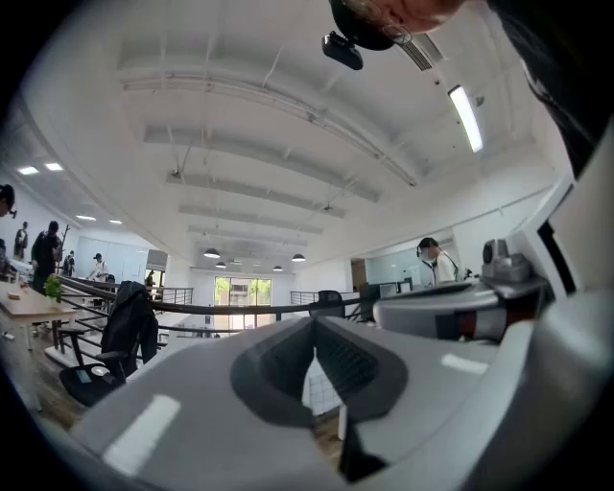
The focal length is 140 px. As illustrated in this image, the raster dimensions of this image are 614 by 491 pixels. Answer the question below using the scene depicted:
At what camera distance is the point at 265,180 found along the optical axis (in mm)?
3284

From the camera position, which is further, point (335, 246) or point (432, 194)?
point (335, 246)

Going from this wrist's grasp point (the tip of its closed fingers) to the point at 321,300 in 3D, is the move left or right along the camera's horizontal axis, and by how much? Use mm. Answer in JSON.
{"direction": "right", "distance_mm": 116}

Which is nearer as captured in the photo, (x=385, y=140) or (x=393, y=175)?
(x=385, y=140)

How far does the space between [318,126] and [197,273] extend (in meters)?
6.737

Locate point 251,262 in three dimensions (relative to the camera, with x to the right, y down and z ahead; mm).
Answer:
(-2668, 800, 6256)

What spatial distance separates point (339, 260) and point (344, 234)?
97.2 centimetres

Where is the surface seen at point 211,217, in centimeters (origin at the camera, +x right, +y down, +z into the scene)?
(-312.0, -86.8, 399.2)

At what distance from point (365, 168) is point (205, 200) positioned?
4.304m

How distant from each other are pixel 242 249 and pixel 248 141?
4855mm

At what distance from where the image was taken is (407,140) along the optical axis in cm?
193.4

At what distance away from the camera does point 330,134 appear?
2.124 metres

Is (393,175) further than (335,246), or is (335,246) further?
(335,246)

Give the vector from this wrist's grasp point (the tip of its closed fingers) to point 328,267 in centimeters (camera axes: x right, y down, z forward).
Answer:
(67.7, 80.6, 535.2)

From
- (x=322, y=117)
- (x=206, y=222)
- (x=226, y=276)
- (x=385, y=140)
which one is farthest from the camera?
(x=226, y=276)

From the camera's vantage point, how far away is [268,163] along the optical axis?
2.506 meters

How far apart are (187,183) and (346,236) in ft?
15.973

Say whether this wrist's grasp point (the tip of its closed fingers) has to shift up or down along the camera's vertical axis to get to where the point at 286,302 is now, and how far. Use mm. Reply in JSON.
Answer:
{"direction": "down", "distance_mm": 2447}

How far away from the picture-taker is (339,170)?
300.7 centimetres

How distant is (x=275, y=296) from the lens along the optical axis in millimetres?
5848

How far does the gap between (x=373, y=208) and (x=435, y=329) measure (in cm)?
450.8

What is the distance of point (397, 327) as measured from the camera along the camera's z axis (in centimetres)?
8.8

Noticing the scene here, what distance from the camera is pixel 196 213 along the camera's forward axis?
373.7 centimetres

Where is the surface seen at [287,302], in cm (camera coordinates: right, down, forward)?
(-100.8, 250.6, 594.8)

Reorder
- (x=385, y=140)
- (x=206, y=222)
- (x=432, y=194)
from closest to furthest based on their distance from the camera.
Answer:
(x=385, y=140) → (x=432, y=194) → (x=206, y=222)

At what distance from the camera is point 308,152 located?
2552 mm

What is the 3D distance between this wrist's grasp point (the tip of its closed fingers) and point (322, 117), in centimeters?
234.1
